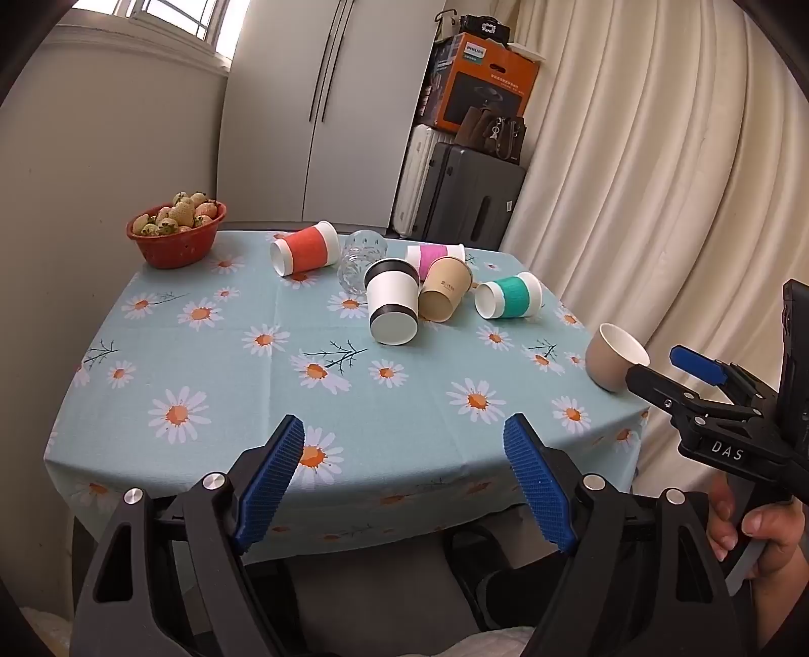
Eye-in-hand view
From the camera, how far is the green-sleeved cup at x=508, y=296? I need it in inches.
About 17.2 inches.
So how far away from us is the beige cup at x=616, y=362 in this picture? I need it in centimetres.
Estimated at 35.4 centimetres.
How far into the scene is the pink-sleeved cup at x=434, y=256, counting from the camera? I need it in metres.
I'd say 0.468 metres.
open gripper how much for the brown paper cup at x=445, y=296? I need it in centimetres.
Approximately 5.8 centimetres.
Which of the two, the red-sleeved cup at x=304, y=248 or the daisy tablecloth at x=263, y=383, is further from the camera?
Probably the red-sleeved cup.
